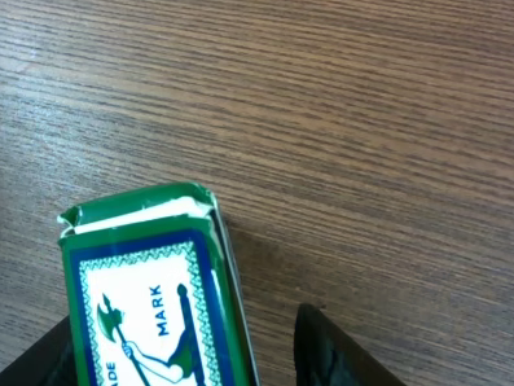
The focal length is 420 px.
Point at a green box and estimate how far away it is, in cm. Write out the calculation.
Location: (157, 317)
Endpoints: (70, 311), (238, 289)
Size in the image = √((238 − 70)² + (311 − 289)²) = 169 px
Actual size ≈ 2.3 cm
Depth = focal length × actual size / size in the image = 420 × 2.3 / 169 = 5.7 cm
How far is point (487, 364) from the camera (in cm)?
13.3
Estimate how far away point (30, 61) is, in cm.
17.7
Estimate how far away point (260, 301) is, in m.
0.146
